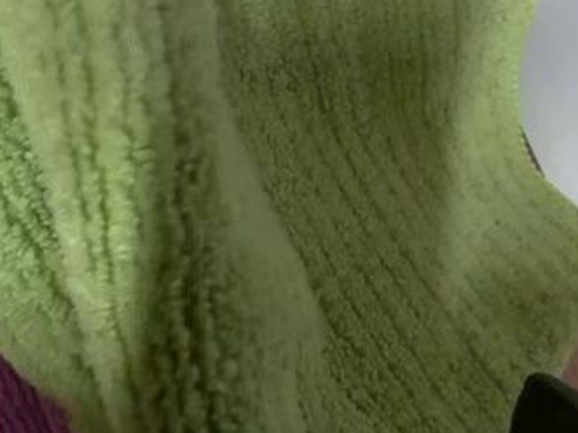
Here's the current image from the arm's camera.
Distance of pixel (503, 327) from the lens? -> about 156 mm
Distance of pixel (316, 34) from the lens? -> about 144 mm
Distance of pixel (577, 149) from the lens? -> about 289 mm
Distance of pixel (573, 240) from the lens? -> about 167 mm
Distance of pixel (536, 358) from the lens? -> about 158 mm
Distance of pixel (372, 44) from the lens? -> about 148 mm
